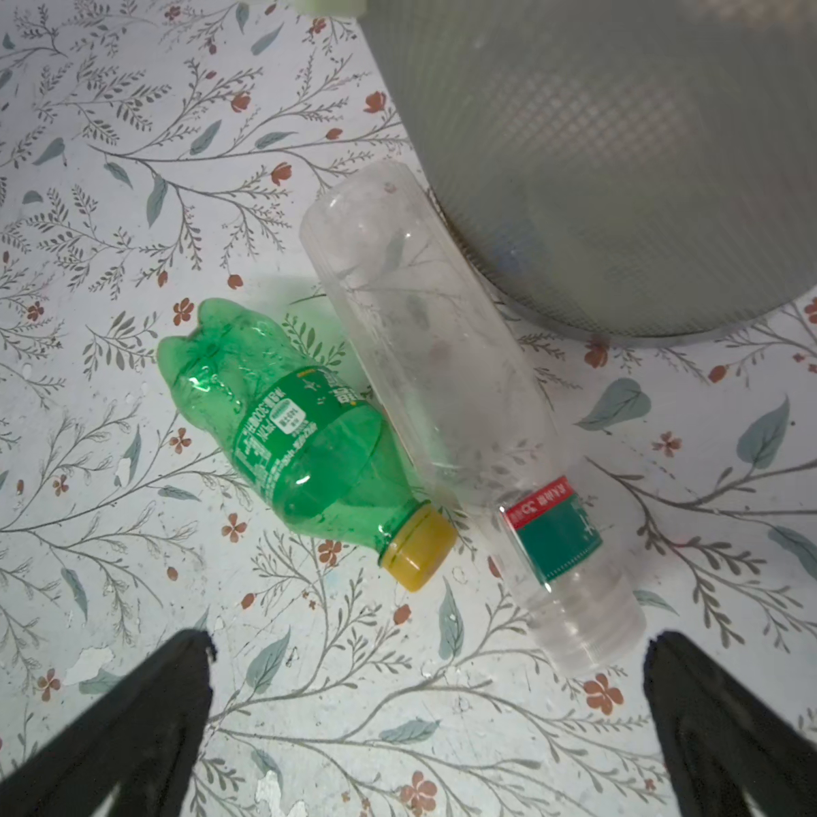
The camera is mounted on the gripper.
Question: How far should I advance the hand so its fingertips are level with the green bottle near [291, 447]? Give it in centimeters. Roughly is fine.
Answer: The green bottle near [291, 447] lies ahead of the gripper tips, along the gripper axis, by 9 cm.

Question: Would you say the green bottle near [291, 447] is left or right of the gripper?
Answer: In this image, the green bottle near [291, 447] sits on the gripper's left.

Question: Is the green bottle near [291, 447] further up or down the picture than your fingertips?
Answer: The green bottle near [291, 447] is further up in the picture.

